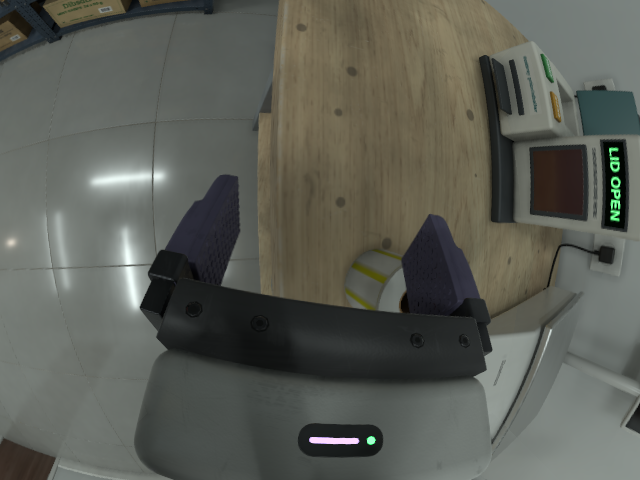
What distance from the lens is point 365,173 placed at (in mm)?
208

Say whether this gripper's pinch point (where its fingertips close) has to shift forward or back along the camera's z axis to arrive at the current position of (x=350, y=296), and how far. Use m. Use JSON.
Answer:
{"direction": "forward", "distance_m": 0.076}

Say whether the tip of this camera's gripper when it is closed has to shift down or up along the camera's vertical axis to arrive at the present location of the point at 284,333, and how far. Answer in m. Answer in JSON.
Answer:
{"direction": "down", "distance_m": 0.032}

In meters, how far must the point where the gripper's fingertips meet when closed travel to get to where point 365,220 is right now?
0.09

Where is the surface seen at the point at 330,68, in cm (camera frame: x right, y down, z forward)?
(0.9, -14.5, 18.3)

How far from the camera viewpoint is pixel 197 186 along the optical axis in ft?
3.12

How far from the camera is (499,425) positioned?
0.27 metres

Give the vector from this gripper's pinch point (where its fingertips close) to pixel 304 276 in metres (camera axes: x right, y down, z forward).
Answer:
(-0.018, 0.038, 0.071)

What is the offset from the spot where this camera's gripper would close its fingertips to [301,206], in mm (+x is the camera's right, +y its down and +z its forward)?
(-19, -16, 62)

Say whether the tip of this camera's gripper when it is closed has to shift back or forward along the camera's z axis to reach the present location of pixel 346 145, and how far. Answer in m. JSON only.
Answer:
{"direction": "forward", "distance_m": 0.068}

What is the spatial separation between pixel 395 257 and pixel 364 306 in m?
0.04

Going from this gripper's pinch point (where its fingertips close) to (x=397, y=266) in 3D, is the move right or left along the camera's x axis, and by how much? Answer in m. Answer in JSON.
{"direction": "right", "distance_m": 0.048}

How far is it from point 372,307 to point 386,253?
4.9 cm

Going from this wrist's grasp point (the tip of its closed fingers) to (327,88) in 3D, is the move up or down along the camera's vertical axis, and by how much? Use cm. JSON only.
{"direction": "up", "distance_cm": 11.5}

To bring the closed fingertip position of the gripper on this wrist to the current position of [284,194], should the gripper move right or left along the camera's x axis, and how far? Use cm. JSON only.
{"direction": "left", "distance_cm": 3.2}

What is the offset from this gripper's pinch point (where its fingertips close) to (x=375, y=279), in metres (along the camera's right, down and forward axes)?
(0.034, 0.037, 0.047)

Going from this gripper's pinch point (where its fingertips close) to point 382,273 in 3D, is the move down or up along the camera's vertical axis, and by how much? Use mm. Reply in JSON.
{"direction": "down", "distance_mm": 33}

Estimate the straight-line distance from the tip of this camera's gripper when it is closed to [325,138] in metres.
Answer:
0.09

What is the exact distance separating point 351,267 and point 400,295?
0.05m

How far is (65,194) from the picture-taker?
0.72 meters
